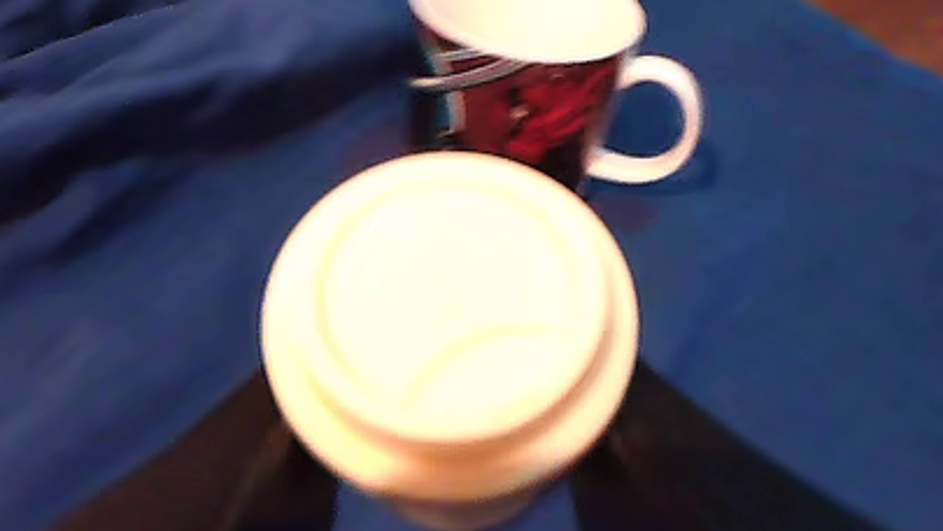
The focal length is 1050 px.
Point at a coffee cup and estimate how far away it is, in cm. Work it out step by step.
Pixel: (452, 299)
Edges: (320, 200), (577, 457)
Span in pixels = √((577 - 320)² + (457 - 200)²) = 363 px
Actual span ≈ 3.4 cm
Distance from the camera = focal length × actual span / span in pixels = 1050 × 3.4 / 363 = 9.8 cm
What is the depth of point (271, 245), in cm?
35.7
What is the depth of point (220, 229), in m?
0.358
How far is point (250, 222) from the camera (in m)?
0.364
